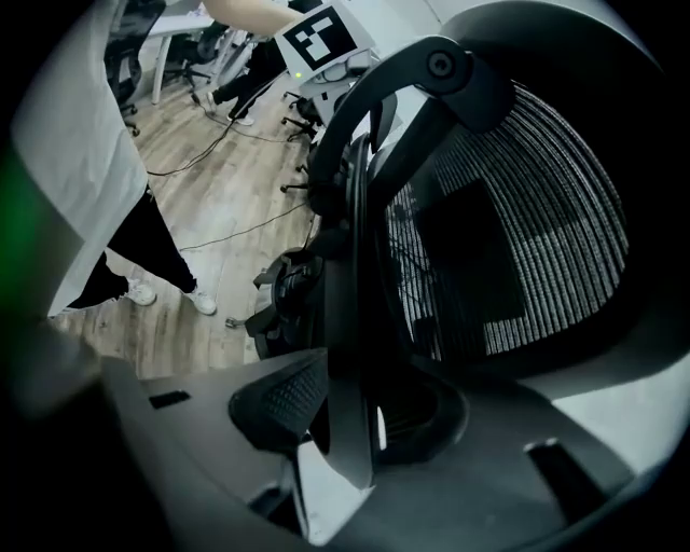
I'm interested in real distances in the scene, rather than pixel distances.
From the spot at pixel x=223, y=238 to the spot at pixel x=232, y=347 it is 662 mm.
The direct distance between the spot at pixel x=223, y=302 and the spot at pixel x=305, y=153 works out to 1728 mm.
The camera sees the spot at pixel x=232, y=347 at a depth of 768 mm.
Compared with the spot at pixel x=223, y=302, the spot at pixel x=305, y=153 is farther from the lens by 775 mm.
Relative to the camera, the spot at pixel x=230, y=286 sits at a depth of 851 mm.
